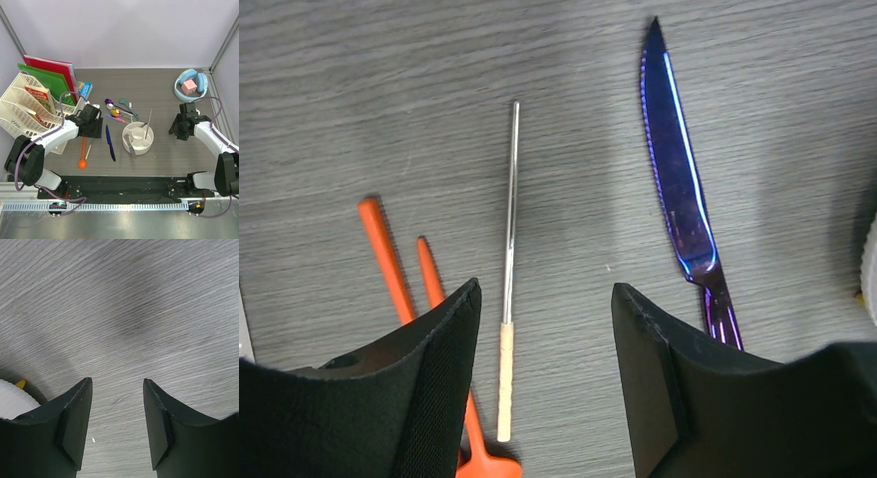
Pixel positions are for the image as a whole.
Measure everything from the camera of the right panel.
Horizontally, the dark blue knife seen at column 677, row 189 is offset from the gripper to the right.
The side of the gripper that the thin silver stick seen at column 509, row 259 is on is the left.
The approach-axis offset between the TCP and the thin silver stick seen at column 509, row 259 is 1.2 inches.
